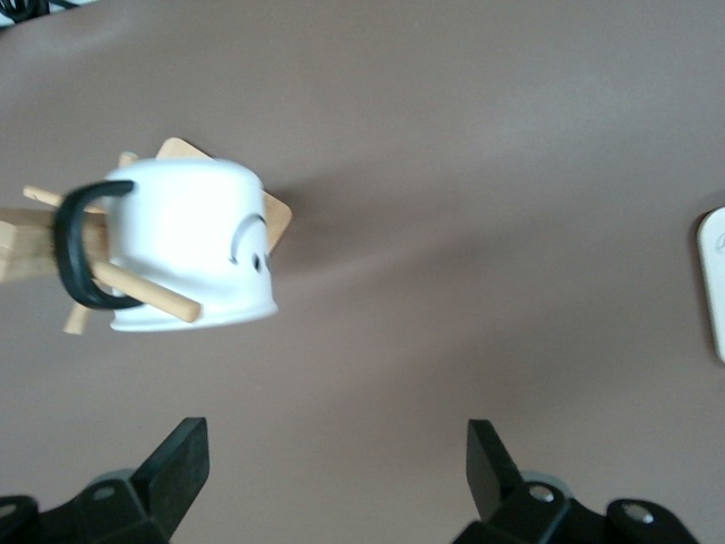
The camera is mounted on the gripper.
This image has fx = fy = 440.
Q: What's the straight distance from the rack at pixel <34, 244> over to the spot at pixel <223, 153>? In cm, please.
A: 33.4
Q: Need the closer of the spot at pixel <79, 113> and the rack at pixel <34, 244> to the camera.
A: rack at pixel <34, 244>
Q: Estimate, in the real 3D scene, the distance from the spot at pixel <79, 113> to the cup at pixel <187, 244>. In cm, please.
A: 37.7
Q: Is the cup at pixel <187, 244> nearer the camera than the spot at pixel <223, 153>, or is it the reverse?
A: cup at pixel <187, 244>
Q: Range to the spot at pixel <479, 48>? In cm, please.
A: 51.7
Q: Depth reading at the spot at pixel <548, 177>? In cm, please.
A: 54.4
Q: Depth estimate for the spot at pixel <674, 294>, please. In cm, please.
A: 58.0
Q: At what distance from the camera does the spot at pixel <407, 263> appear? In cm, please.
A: 53.9
